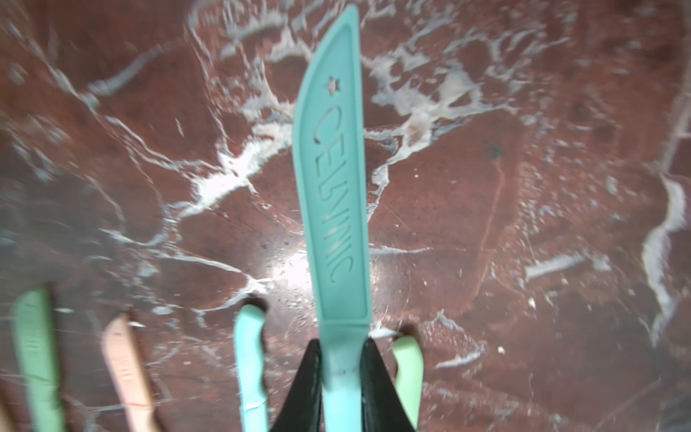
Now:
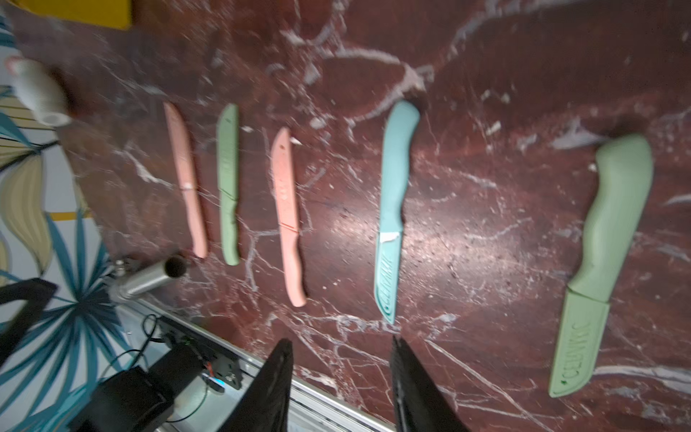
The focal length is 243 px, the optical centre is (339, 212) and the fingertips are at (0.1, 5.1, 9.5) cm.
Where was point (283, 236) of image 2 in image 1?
[132, 414]
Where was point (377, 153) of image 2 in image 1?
[232, 338]
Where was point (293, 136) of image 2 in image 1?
[132, 320]
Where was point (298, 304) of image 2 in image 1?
out of view
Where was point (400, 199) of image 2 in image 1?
[260, 374]
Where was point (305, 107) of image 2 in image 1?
[143, 296]
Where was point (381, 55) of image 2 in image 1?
[221, 265]
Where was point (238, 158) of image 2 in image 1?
[53, 338]
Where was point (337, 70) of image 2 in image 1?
[176, 270]
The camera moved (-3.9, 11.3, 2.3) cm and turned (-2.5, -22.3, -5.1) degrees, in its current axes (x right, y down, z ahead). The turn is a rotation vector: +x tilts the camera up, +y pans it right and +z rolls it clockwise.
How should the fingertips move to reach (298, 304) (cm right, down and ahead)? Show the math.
Same point in image 1: out of view, so can't triangulate
Depth: about 25.8 cm
Right of the camera: about -4.4 cm
Down from the camera: about 9.2 cm
From the fingertips = (right, down, depth) - fingertips = (-4.4, 9.2, 25.8) - (0.1, 5.1, 9.5) = (-4.5, 4.1, 16.3) cm
Would the fingertips close on that exact spot? no
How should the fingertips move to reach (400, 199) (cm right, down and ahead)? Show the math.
Same point in image 1: (260, 374)
Lens distortion: small
With the camera's turn undone = (260, 374) rotated by (2.5, 22.3, 5.1) degrees = (345, 348)
Disparity in y = 348 - 199 = 149 px
Pixels from centre = 348 - 212 = 136 px
Depth = (focal length * move down - pixels from centre * move ahead) / disparity = (243 * 11.3 - 136 * 2.3) / 149 = (2745.9 - 312.8) / 149 = 2433.1 / 149 = 16.3 cm
Right of the camera = (x - centre x) * depth / focal length = (400 - 339) * 16.3 / 243 = 4.1 cm
Down from the camera = (y - centre y) * depth / focal length = (199 - 212) * 16.3 / 243 = -0.9 cm
From the fingertips = (right, down, depth) - fingertips = (4.1, -0.9, 16.3) - (0.1, 5.1, 9.5) = (4.0, -6.0, 6.8) cm
Would the fingertips close on that exact spot? no
